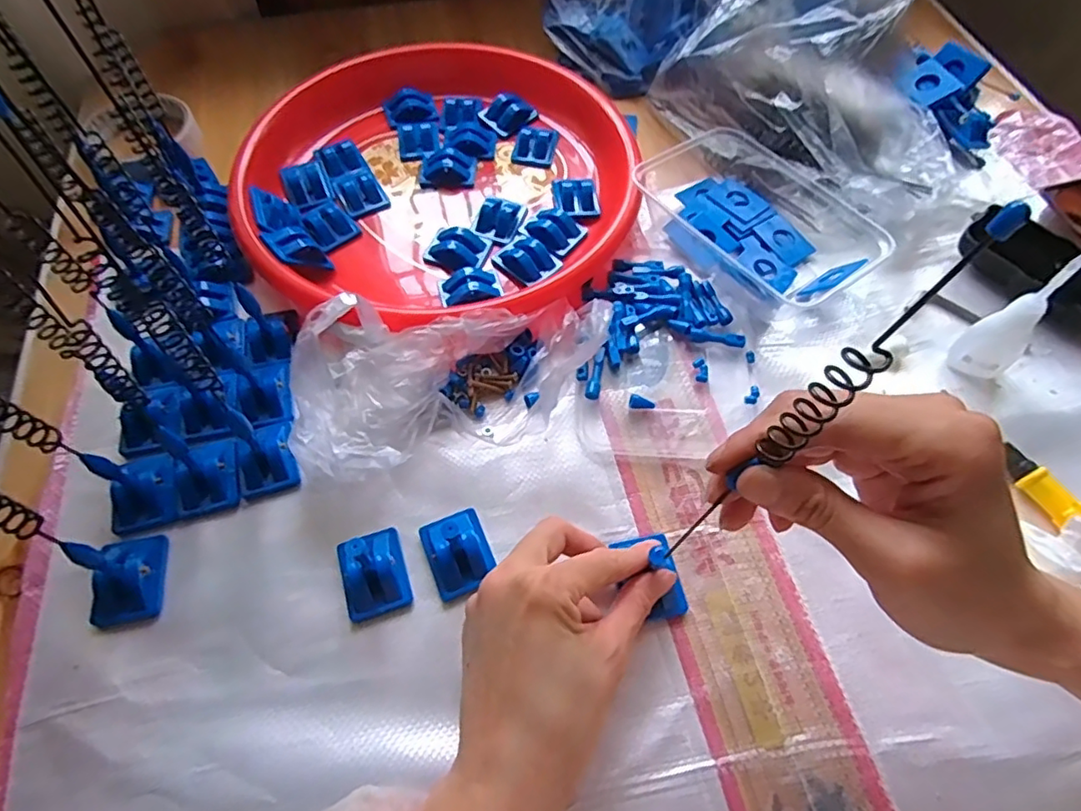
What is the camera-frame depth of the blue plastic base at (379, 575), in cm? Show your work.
Opposite edges: (362, 536), (382, 616)
Actual size across the view ~ 4.4 cm
Apparent size = sqrt((382 - 362)**2 + (616 - 536)**2) = 82 px
Focal length ~ 600 px
Depth = focal length * actual size / apparent size = 600 * 4.4 / 82 = 32.2 cm
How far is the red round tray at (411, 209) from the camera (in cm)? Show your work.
Opposite edges: (227, 196), (642, 196)
Actual size across the view ~ 31.9 cm
Apparent size = 642 - 227 = 415 px
Depth = focal length * actual size / apparent size = 600 * 31.9 / 415 = 46.1 cm
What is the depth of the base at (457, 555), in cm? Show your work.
Opposite edges: (443, 518), (473, 592)
Actual size across the view ~ 4.4 cm
Apparent size = sqrt((473 - 443)**2 + (592 - 518)**2) = 80 px
Depth = focal length * actual size / apparent size = 600 * 4.4 / 80 = 33.0 cm
